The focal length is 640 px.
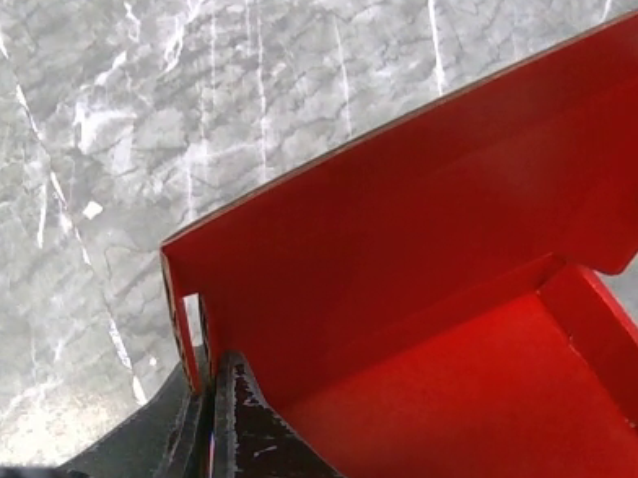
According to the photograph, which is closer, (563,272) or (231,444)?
(231,444)

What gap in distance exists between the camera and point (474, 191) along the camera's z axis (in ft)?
0.498

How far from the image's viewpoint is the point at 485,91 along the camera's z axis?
128 mm

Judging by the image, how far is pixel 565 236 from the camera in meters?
0.188

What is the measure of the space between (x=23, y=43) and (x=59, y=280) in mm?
102

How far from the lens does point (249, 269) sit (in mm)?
130

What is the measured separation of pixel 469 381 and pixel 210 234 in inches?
5.39

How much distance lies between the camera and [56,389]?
20.4cm

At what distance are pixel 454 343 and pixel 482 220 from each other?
7.3 centimetres

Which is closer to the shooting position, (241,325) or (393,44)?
(241,325)

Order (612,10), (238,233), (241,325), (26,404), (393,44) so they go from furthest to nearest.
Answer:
(612,10) → (393,44) → (26,404) → (241,325) → (238,233)

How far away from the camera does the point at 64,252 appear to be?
0.727ft

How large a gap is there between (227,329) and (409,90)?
161mm

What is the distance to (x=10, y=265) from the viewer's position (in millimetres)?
216

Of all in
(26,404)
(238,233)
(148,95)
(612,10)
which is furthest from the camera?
(612,10)

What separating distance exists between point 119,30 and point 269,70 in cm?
6.3

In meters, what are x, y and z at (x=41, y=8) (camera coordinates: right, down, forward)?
(-0.114, -0.094, 0.256)

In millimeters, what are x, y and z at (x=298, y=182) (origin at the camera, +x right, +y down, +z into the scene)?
(-4, -10, 118)

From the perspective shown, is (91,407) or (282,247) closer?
(282,247)

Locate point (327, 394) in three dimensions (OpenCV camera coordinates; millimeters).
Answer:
(3, 52, 213)

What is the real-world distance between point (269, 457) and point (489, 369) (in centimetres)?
15.5

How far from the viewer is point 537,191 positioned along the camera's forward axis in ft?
0.538

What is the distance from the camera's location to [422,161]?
5.25 inches
